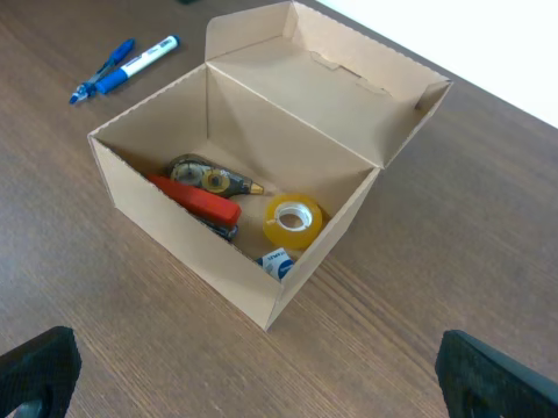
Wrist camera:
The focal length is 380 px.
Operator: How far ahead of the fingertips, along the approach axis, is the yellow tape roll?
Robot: Around 243mm
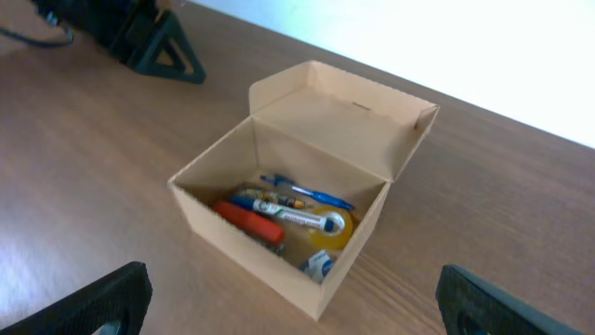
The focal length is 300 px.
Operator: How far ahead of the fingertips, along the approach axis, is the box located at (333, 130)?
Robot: Around 287mm
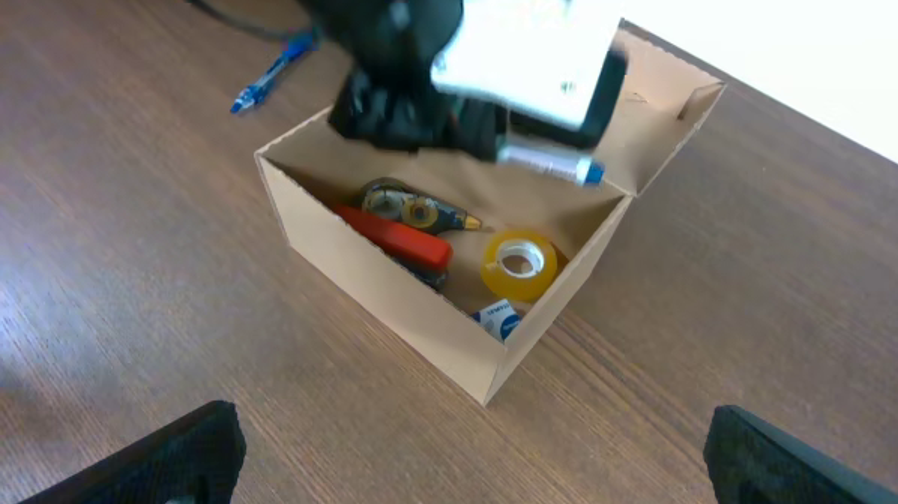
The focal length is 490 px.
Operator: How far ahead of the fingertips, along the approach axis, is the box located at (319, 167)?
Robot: Around 262mm
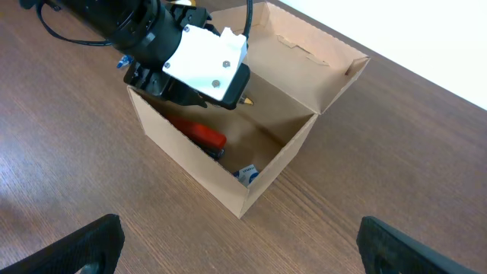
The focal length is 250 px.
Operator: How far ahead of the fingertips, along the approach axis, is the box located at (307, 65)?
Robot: Around 313mm
